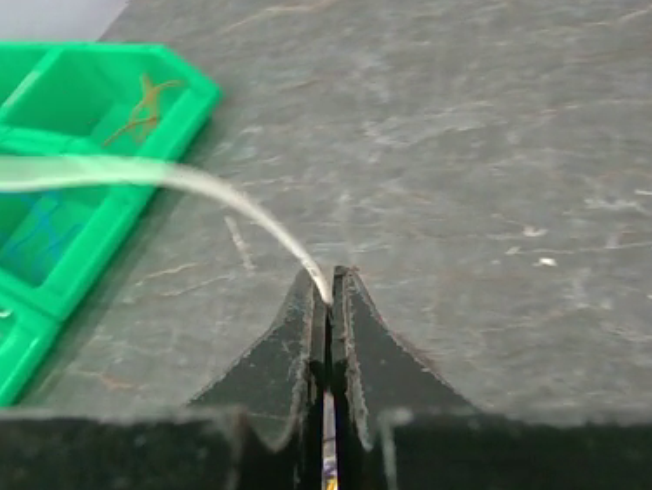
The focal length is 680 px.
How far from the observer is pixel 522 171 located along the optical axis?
46.5 centimetres

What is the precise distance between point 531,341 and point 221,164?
313 millimetres

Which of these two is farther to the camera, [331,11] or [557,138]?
[331,11]

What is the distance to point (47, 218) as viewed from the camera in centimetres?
64.0

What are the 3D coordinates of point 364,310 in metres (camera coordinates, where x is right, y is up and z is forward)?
(0.007, -0.011, 0.120)

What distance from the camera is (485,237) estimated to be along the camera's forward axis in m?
0.45

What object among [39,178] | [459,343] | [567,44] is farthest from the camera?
[39,178]

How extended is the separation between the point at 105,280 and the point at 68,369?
0.08 m

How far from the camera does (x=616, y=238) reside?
16.13 inches

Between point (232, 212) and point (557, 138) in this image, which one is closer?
point (557, 138)

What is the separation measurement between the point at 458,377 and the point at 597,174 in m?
0.16

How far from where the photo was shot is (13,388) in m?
0.49

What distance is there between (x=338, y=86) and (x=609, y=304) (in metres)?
0.31

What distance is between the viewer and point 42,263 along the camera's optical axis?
60.4 centimetres

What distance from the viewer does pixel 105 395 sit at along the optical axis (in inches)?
19.48

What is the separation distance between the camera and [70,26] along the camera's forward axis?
86.3cm

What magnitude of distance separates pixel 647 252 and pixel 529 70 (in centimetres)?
18.5

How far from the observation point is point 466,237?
1.484 ft

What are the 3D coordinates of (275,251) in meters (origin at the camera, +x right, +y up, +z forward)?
(-0.037, -0.004, 0.510)

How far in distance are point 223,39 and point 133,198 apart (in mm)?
239

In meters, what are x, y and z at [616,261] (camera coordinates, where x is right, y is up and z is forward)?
(0.173, -0.010, 0.402)

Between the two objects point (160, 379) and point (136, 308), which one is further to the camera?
point (136, 308)

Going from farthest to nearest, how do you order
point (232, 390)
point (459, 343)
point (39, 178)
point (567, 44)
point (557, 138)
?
point (39, 178)
point (567, 44)
point (557, 138)
point (459, 343)
point (232, 390)
